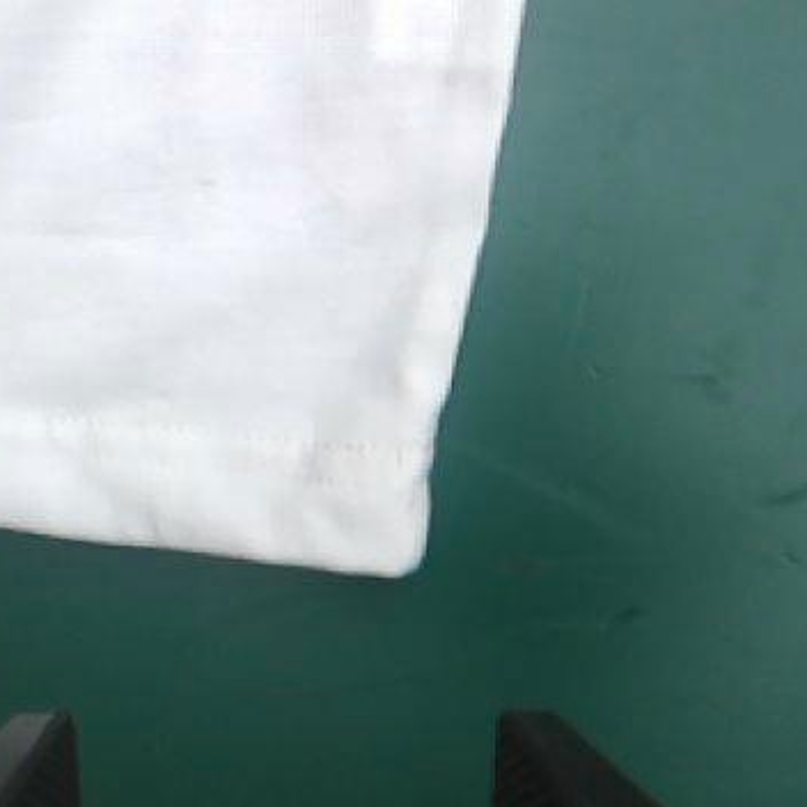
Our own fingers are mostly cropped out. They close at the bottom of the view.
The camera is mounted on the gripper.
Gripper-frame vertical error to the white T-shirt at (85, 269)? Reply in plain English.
The up/down offset of the white T-shirt at (85, 269) from the tool axis, in the tool frame, is 3.9 centimetres up.

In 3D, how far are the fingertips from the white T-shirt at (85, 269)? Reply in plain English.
The gap between the jaw tips and the white T-shirt is about 11.5 centimetres.

